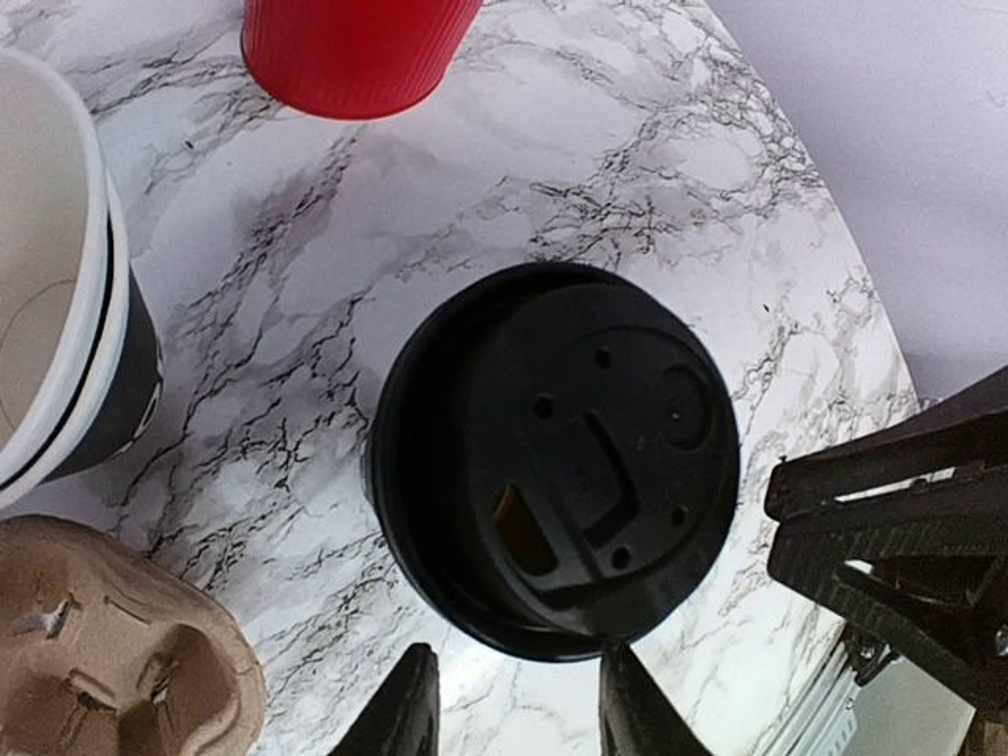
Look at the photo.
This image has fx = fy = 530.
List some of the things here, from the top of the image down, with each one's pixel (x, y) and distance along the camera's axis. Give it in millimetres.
red cup: [334, 59]; 173 mm
coffee cup with black lid: [552, 463]; 96 mm

